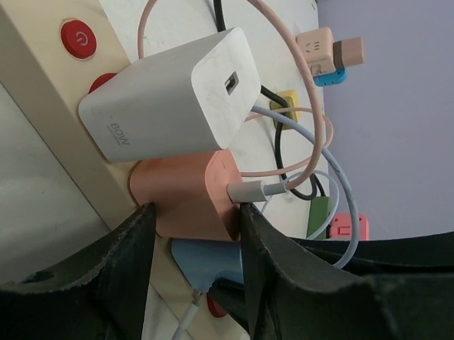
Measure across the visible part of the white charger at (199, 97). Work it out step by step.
Actual size ≈ 7.4 cm
Endpoints: (91, 135), (258, 77)
Apparent size = √((258 - 91)² + (135 - 77)²) = 177 px
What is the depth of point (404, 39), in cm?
70.2
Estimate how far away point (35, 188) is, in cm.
14.1
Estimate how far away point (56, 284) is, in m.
0.07
